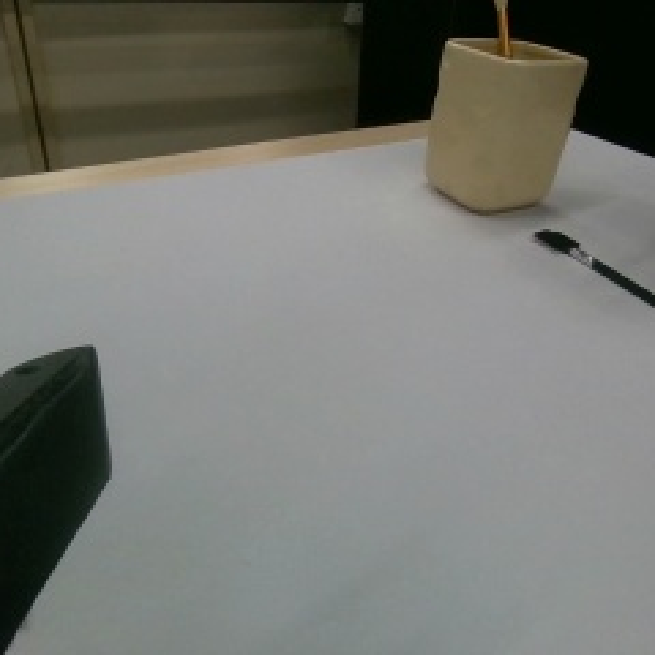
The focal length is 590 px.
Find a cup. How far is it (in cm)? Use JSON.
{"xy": [506, 99], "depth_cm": 40.2}
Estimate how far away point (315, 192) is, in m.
0.46
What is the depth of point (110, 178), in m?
0.51
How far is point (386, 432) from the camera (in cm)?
25.0
